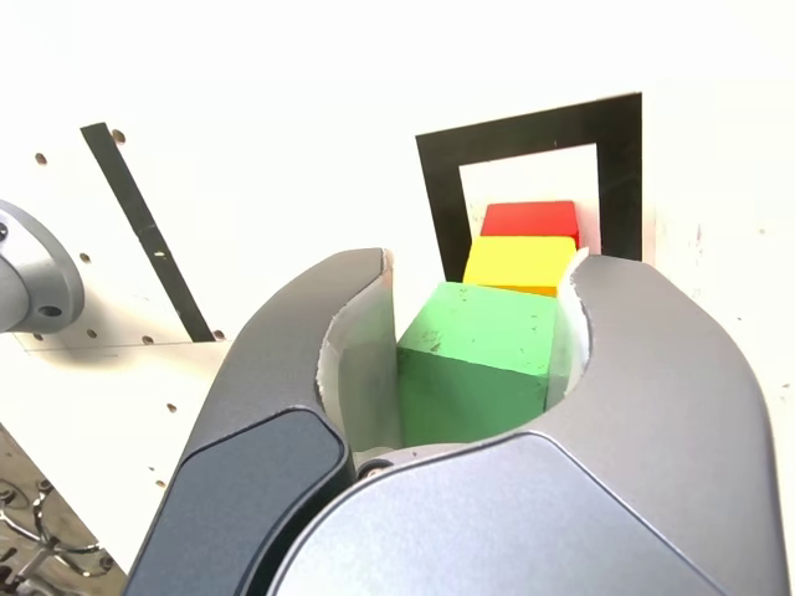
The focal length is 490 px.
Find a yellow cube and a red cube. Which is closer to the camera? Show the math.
Yellow cube: pixel (522, 263), depth: about 18.2 cm
Red cube: pixel (533, 220), depth: about 21.4 cm
Compare the depths: 18.2 < 21.4
Closer: yellow cube
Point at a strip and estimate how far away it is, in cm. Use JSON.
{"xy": [143, 229], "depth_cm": 30.1}
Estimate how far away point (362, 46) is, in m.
0.21
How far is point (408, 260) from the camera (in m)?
0.27
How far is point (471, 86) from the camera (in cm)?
21.2
